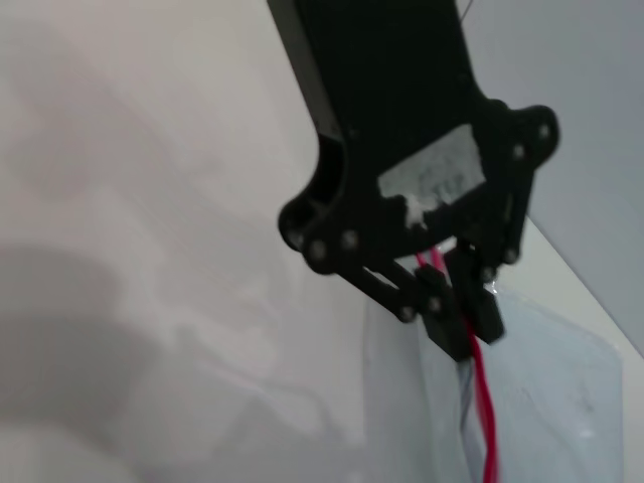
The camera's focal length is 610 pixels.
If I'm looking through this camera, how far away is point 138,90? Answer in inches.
18.1 inches
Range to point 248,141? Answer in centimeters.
46.0 centimeters
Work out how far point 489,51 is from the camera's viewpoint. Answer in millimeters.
519 millimeters
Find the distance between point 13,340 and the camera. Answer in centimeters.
29.9 centimeters
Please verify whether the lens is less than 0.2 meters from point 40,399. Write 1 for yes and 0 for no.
0
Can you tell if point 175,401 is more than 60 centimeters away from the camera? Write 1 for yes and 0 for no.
0
